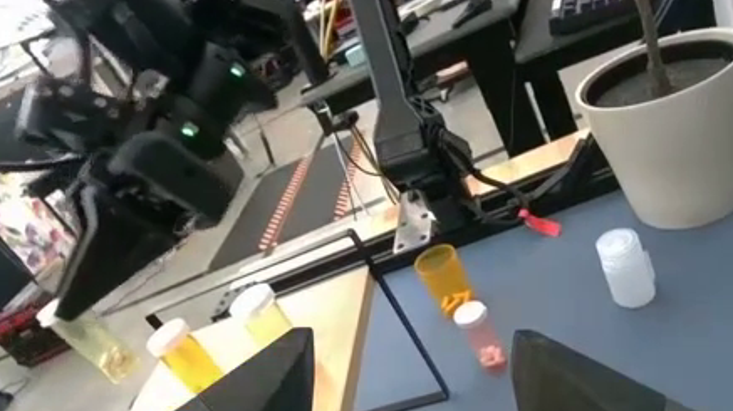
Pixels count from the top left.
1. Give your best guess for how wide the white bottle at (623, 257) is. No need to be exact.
It measures about 3 centimetres.
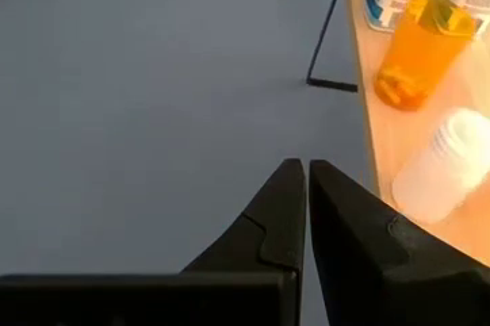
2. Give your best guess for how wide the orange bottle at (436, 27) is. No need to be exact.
It measures about 4 centimetres.
